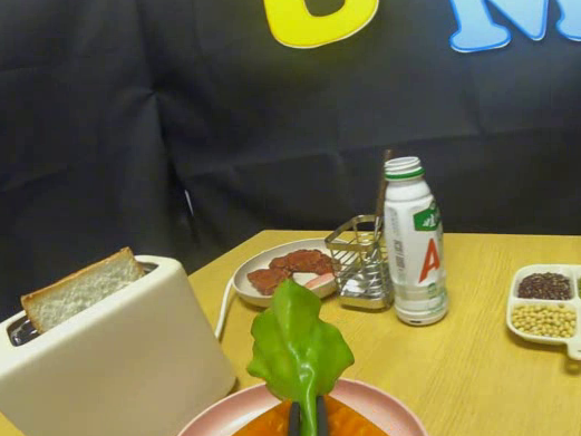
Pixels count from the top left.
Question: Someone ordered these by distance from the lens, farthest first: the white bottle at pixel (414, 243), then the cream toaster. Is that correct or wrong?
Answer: correct

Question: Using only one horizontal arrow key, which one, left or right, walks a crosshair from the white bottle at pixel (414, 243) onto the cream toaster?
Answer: left

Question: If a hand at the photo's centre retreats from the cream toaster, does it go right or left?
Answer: right

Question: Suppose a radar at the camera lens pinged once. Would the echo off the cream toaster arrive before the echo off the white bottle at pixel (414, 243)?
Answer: yes

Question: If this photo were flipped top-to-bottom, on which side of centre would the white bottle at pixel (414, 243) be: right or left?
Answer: right

